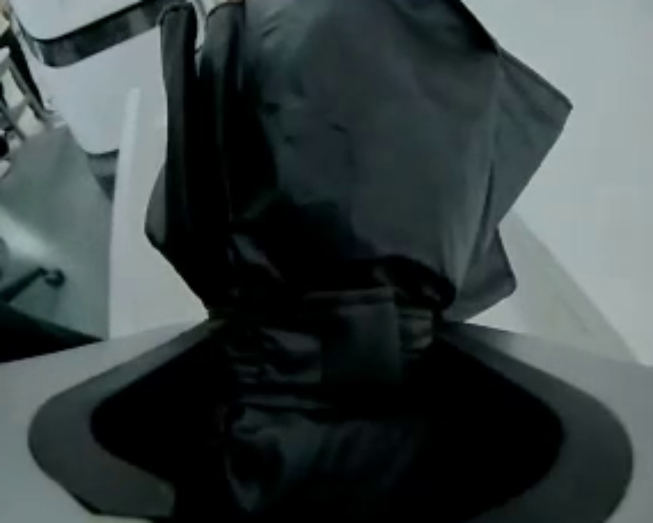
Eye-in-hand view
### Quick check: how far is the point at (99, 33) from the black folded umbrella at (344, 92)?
about 1.122 m

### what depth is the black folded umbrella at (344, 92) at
about 0.088 m

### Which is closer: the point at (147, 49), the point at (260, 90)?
the point at (260, 90)

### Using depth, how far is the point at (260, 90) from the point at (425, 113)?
about 0.049 m

